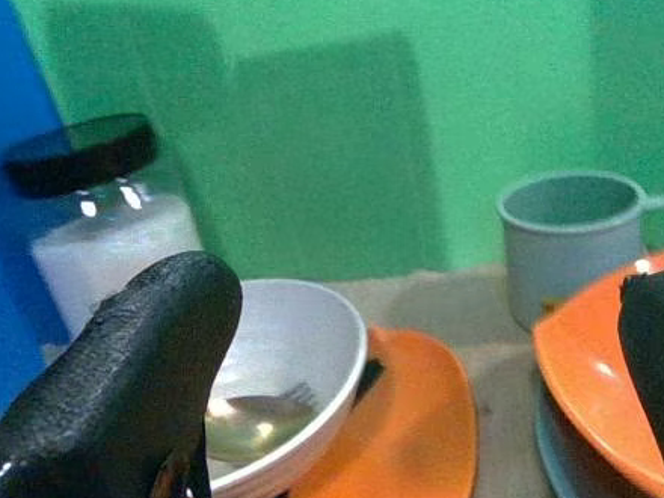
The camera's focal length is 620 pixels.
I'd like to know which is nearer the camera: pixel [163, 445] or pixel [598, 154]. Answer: pixel [163, 445]
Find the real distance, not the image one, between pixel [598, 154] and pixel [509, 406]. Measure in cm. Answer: ~20 cm
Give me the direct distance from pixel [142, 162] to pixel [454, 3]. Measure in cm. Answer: ~23 cm
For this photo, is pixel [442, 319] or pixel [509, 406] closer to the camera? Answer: pixel [509, 406]
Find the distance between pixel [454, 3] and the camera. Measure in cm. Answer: ~38 cm
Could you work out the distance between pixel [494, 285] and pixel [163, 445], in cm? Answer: ~37 cm
